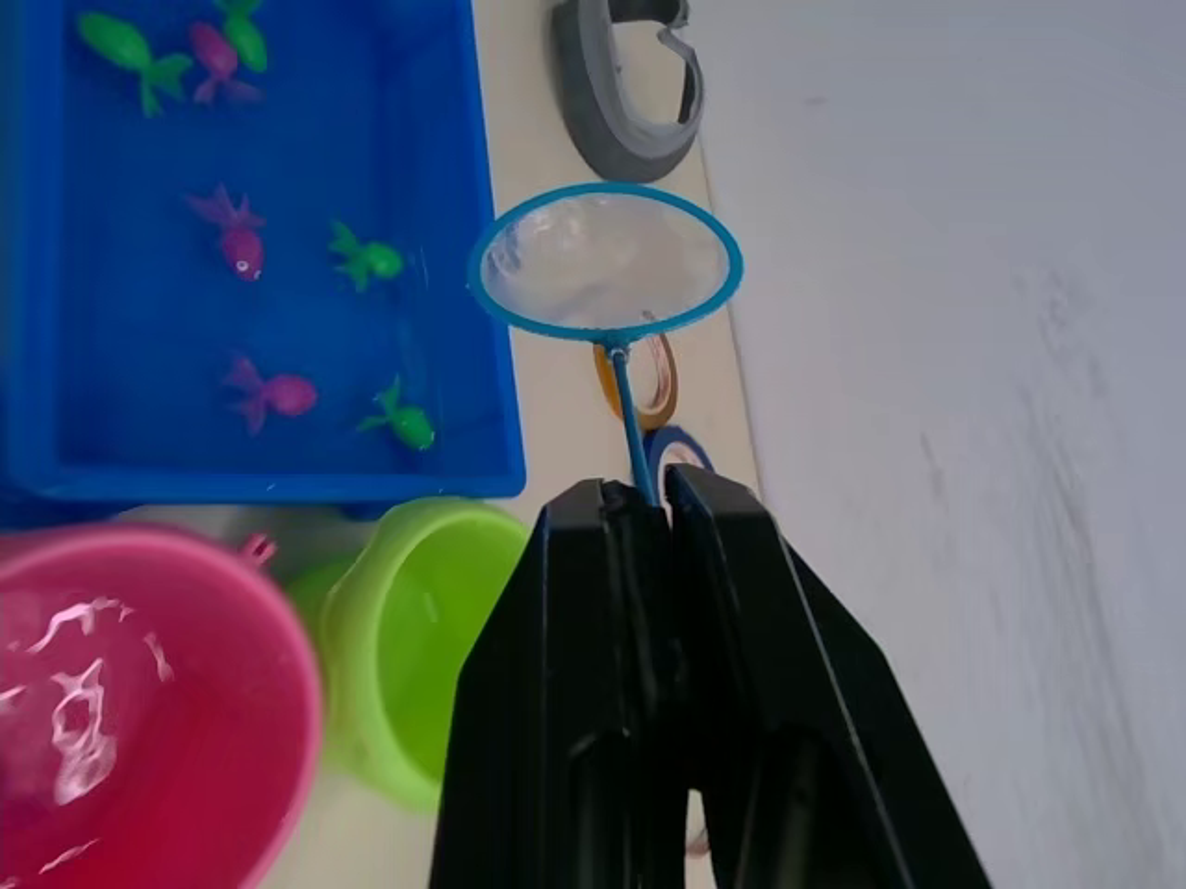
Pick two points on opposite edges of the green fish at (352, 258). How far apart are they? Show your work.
True size ≈ 2.9 cm
Edge pixels: (329, 247), (389, 277)
Size in pixels = sqrt((389 - 329)^2 + (277 - 247)^2) = 67 px
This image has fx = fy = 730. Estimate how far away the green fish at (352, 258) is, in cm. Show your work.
Depth = focal length * true size / size in pixels = 730 * 2.9 / 67 = 31.6 cm
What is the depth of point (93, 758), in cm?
21.3
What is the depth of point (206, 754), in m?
0.218
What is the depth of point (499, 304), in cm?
19.9
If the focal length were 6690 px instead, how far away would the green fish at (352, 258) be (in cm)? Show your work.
Depth = focal length * true size / size in pixels = 6690 * 2.9 / 67 = 289.6 cm
